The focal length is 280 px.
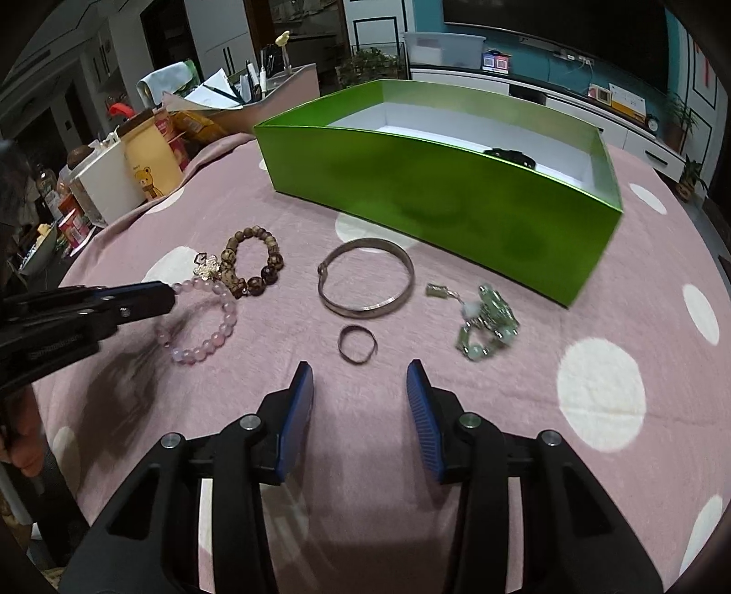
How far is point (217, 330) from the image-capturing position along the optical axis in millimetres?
161

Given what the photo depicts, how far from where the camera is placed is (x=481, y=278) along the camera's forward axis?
0.530ft

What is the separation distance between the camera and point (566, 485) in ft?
0.156

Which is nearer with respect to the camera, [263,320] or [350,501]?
[350,501]

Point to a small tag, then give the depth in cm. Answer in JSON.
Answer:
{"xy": [436, 290], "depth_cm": 15.6}

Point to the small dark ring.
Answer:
(357, 349)

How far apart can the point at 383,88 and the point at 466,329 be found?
33.2 centimetres

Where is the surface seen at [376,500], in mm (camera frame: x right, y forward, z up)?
(6, 96, -86)

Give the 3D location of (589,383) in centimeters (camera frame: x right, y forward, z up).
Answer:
(12.2, 10.9, -4.7)

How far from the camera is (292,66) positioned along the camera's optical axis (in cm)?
222.9

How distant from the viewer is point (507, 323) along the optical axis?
0.129m

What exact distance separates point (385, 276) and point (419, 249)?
3.2 cm

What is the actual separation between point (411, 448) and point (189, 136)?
53.7cm

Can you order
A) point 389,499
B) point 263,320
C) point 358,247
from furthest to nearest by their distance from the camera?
1. point 358,247
2. point 263,320
3. point 389,499

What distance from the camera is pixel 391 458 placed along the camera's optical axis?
10.7cm

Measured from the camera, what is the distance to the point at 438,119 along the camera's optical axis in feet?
0.944

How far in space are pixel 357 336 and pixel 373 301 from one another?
0.93 inches

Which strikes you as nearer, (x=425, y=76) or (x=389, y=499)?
(x=389, y=499)

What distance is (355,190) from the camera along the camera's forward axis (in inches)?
7.47
